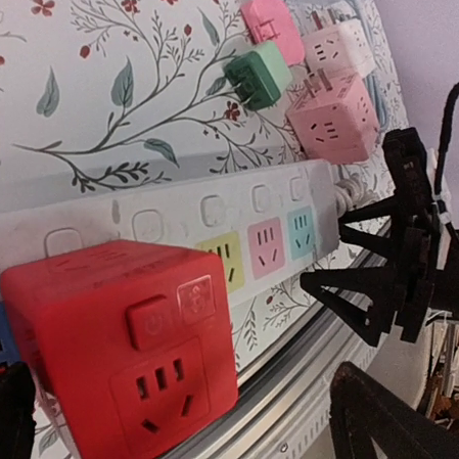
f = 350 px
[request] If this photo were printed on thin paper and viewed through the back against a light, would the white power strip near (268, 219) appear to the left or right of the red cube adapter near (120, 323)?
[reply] left
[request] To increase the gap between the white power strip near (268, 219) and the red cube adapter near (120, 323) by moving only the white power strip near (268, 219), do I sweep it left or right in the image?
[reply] right
